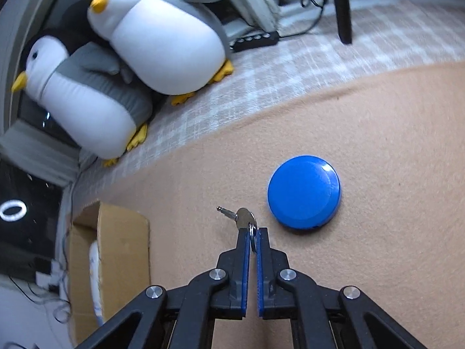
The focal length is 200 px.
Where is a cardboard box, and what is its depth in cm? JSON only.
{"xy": [109, 262], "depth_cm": 14.4}
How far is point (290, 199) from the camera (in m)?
0.13
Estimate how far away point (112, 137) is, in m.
0.26
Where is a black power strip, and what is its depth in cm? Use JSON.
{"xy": [255, 40], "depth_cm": 22.6}
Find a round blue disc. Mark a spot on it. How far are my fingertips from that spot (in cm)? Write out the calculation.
Where the fingertips would meet: at (254, 238), depth: about 12.9 cm
Round blue disc: at (304, 193), depth: about 12.8 cm
Ahead = object depth - fingertip depth = 12.8 - 12.9 = -0.1 cm
Right of the fingertips: about 3.2 cm
Down from the fingertips: about -2.9 cm
Total distance = sqrt(ahead^2 + right^2 + down^2) = sqrt((-0.1)^2 + 3.2^2 + (-2.9)^2) = 4.3 cm
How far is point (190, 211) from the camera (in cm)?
18.8
